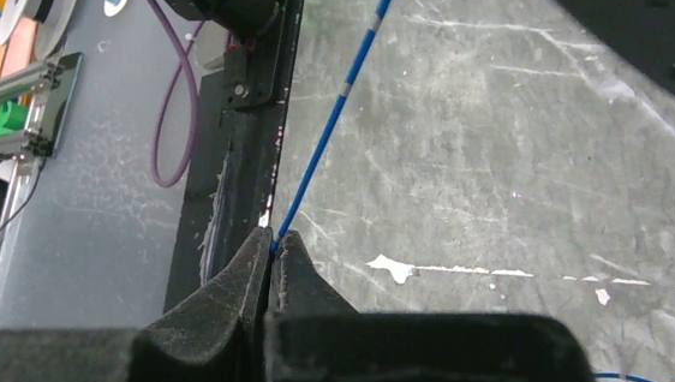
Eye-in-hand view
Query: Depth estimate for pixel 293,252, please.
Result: 120 mm
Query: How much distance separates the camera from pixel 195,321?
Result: 80 mm
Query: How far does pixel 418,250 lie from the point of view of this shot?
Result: 368 mm
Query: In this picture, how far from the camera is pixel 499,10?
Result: 378 mm
